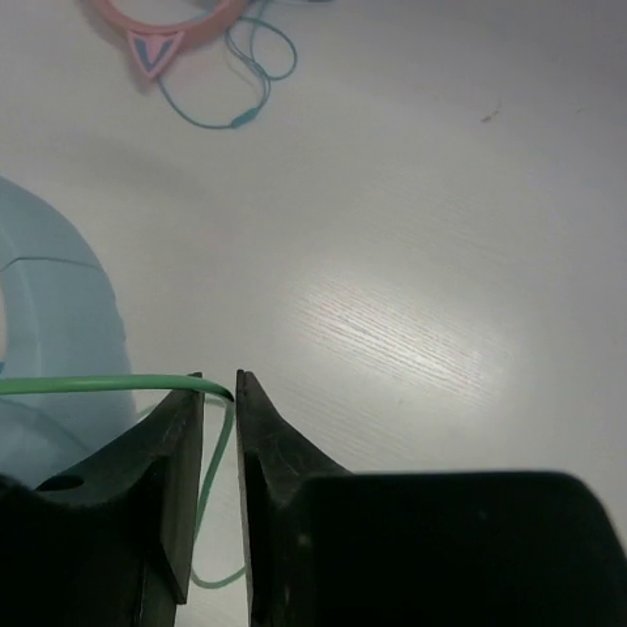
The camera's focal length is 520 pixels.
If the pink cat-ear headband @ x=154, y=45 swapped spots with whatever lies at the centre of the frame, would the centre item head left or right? Left.
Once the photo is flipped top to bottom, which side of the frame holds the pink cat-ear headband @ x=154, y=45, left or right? Left.
